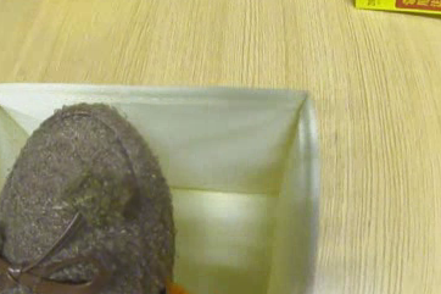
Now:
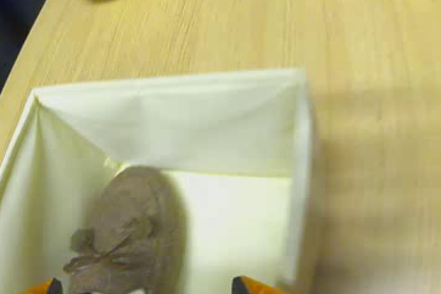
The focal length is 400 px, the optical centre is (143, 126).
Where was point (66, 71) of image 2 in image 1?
[5, 63]
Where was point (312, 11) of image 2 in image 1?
[270, 25]
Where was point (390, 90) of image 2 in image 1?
[344, 111]
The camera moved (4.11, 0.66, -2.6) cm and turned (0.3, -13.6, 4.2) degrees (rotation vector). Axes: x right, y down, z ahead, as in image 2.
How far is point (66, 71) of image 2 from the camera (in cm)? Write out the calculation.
Same point in image 1: (5, 63)
Lens distortion: too large to triangulate
Depth by eye ≈ 54.9 cm
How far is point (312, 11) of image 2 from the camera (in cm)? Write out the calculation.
Same point in image 1: (270, 25)
Lens distortion: too large to triangulate
Depth by eye ≈ 41.9 cm
